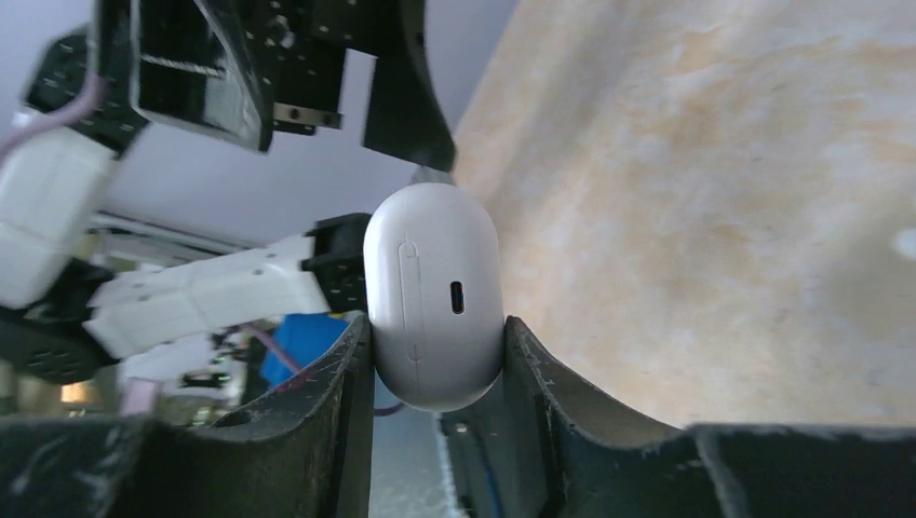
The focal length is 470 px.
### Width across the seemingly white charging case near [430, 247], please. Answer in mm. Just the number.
37

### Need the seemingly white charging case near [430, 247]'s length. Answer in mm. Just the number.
65

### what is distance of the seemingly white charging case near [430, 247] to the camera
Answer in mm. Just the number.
129

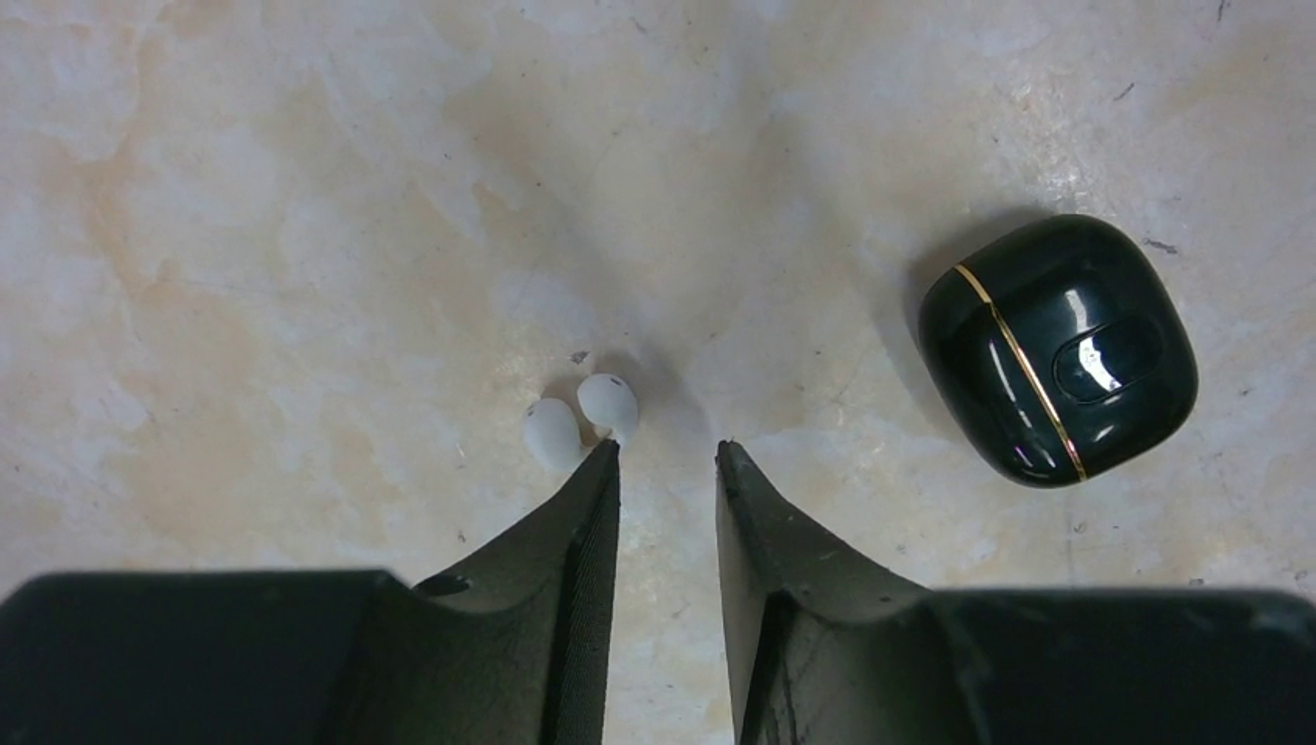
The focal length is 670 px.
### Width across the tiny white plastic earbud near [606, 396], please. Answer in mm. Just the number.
17

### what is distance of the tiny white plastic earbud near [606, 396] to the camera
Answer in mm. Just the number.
162

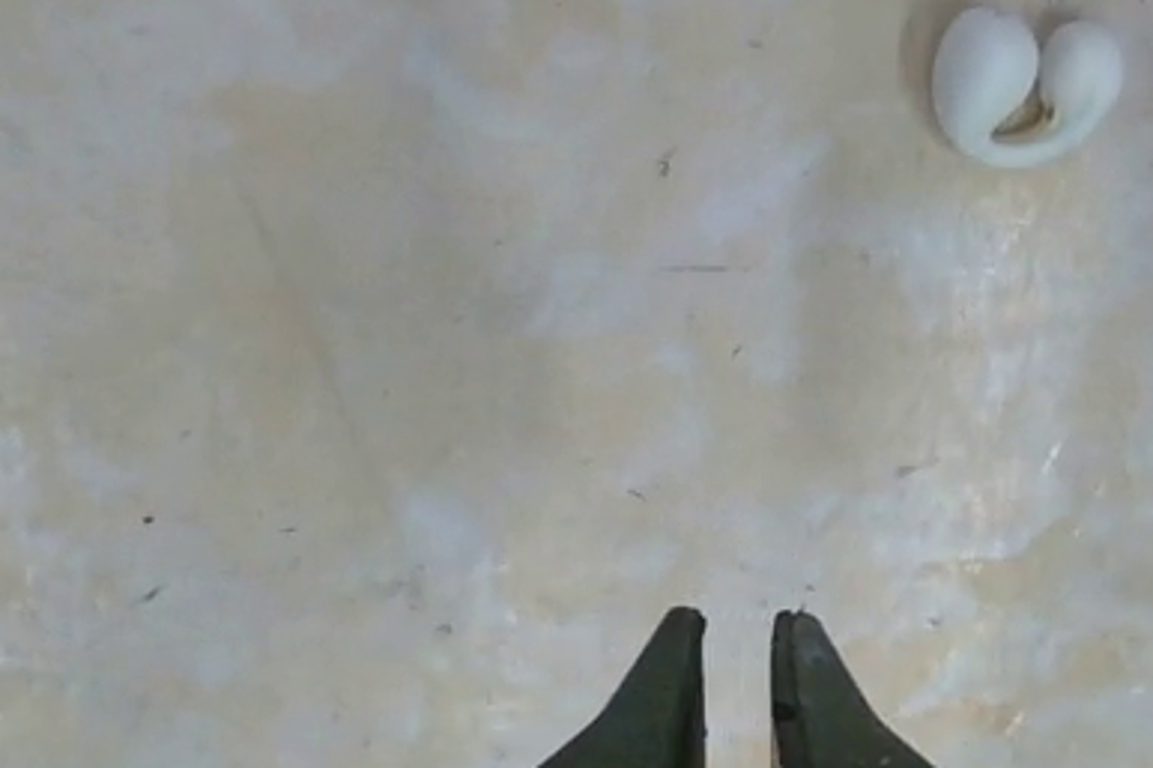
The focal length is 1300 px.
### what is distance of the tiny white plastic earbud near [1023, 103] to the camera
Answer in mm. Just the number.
193

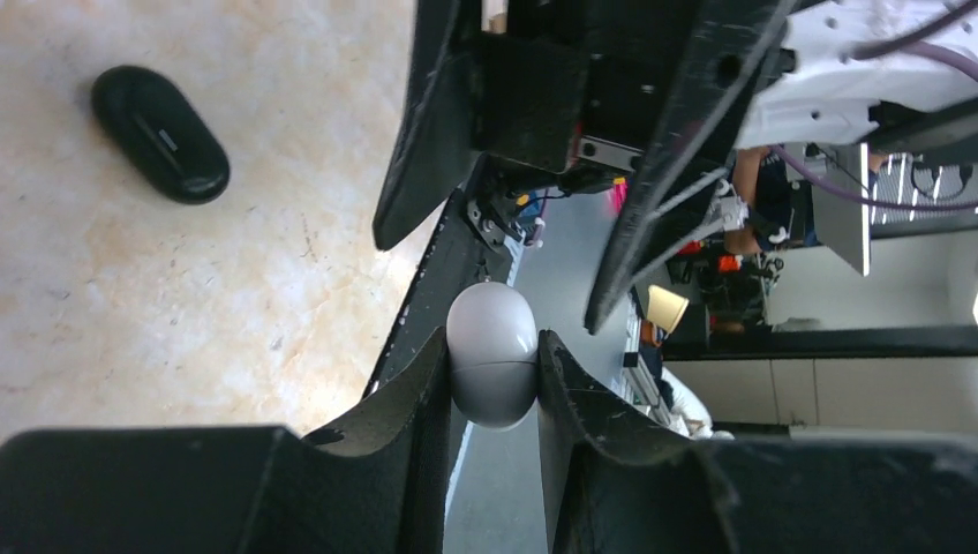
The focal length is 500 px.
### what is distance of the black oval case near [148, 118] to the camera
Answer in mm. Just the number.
220

